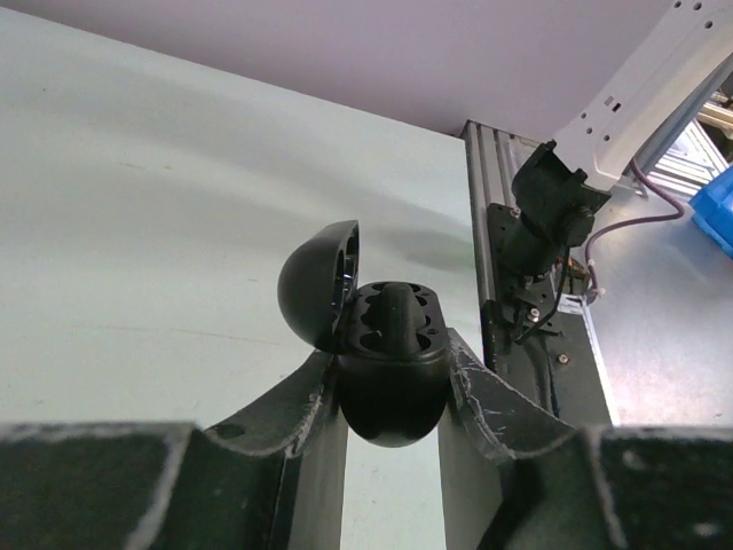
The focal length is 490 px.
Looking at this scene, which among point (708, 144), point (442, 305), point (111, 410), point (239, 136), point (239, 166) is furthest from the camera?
point (708, 144)

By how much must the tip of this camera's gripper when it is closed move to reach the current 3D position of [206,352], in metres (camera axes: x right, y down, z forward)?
(-0.139, 0.044, 0.264)

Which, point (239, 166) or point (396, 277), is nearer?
point (396, 277)

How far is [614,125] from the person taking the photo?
1.379 feet

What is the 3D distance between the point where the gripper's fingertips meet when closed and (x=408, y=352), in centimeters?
4.6

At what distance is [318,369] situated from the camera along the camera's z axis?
10.3 centimetres

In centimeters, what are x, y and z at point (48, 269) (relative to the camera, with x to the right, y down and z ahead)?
(-26.5, -0.4, 43.0)

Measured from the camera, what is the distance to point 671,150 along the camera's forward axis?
2.992 ft

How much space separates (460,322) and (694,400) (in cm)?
26.8

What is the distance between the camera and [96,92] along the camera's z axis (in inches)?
23.85

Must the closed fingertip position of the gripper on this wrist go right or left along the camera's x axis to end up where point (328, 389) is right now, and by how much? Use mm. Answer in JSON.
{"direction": "left", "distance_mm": 17}

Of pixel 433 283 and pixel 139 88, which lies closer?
pixel 433 283

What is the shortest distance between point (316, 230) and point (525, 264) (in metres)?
0.232

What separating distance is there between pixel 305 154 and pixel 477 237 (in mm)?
238

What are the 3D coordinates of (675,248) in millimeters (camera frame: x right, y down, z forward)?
(454, -40, 690)

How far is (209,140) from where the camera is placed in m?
0.597

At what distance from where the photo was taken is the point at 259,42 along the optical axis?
72.2 centimetres

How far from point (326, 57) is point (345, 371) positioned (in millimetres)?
709

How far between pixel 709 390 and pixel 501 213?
0.311 meters

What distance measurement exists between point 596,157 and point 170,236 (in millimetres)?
406

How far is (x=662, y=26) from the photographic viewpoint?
39.2 centimetres

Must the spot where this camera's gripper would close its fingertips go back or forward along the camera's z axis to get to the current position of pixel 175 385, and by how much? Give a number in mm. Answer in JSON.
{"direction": "forward", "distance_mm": 240}

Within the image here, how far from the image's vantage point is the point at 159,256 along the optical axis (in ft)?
1.531

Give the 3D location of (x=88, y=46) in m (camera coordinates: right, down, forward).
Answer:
(-0.360, -0.298, 0.665)

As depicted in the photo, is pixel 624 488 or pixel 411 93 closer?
pixel 624 488

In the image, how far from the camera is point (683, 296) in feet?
2.027

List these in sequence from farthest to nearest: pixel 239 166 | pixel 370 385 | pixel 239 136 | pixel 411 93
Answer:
pixel 411 93 > pixel 239 136 > pixel 239 166 > pixel 370 385
